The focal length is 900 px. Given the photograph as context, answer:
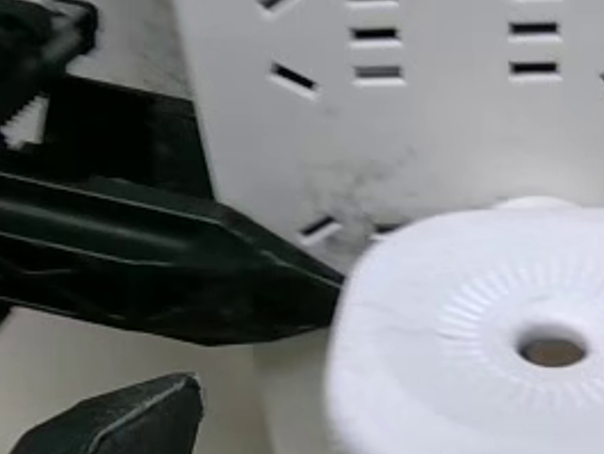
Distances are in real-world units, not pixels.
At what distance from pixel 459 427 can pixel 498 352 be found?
0.044 feet

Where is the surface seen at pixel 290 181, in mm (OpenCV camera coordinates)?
(-1, -7, 152)

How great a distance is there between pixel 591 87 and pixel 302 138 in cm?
4.7

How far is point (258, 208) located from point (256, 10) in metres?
0.04

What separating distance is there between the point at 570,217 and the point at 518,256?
0.036 feet

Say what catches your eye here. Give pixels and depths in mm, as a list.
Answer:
- mosquito repellent heater (552, 420): 91 mm

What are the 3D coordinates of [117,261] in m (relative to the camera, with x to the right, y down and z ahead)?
(-0.030, 0.006, 0.153)

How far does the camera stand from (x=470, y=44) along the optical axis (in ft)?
0.43

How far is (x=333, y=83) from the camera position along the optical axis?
141 mm

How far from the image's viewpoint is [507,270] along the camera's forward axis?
114mm

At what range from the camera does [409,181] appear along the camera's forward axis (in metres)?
0.14

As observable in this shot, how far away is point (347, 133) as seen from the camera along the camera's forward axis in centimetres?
14.5

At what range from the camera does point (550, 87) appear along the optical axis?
131 millimetres

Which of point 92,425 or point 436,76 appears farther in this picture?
point 436,76

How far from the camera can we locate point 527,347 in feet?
0.35

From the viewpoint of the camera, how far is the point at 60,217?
15.6 cm
